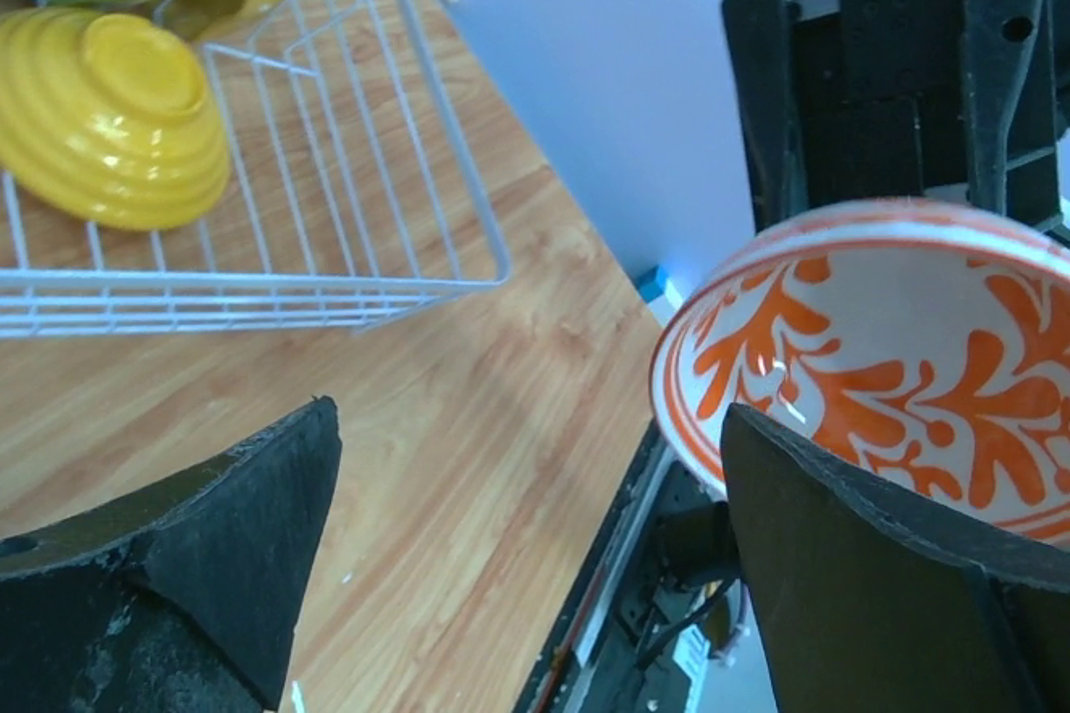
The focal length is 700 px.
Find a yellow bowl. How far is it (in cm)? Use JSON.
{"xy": [83, 86], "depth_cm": 31.1}
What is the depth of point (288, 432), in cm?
11.7
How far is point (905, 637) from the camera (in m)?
0.076
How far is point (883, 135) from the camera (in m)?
0.251
